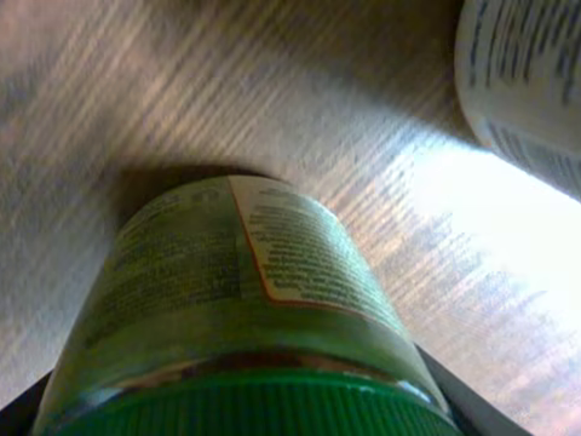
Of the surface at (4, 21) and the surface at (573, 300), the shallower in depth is the surface at (4, 21).
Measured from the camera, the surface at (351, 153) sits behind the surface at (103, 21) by 2.3 centimetres.
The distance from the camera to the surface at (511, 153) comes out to 8.4 centimetres.
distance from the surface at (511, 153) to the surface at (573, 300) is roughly 8.4 centimetres
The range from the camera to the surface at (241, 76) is 8.6 centimetres.
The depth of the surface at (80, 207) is 9.3 centimetres.
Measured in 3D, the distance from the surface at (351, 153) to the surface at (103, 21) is 6.2 centimetres.
